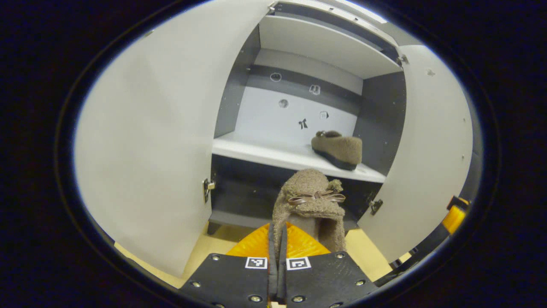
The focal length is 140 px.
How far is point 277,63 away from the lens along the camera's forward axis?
414 millimetres

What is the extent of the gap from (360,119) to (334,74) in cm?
23.1

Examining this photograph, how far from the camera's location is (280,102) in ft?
1.50

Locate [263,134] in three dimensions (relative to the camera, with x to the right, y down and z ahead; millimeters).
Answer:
(-36, -87, 495)

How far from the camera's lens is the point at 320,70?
0.42 meters

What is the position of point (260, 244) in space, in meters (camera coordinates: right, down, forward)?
(-0.009, 0.080, 0.087)

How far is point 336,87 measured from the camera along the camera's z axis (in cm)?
42.7

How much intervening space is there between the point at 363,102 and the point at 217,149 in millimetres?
562

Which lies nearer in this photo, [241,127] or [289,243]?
[289,243]

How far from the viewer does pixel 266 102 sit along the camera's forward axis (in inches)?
18.06

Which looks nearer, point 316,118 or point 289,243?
point 289,243

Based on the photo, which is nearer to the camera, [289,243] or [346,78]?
[289,243]

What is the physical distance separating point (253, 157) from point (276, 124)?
0.841ft

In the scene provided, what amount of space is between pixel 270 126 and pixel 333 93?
29.1 cm

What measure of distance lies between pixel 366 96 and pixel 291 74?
1.045 ft

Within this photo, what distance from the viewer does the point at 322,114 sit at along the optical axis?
46.9cm

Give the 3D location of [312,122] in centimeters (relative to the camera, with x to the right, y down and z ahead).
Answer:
(14.7, -13.9, 48.1)

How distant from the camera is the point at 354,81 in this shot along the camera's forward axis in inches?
16.27

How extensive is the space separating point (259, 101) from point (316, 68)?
0.28 m

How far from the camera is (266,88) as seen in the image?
1.442 ft

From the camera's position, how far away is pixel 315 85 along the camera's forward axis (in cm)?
43.4
